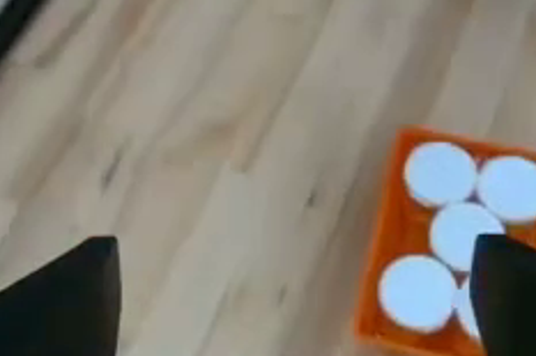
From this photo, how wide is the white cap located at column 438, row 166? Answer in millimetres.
Approximately 45 mm.
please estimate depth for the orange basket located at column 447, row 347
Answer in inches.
The orange basket located at column 447, row 347 sits about 17.8 in away.
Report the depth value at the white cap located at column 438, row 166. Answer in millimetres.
Approximately 484 mm.
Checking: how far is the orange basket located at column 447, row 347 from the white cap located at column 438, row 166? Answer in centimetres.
11.4 cm or so.
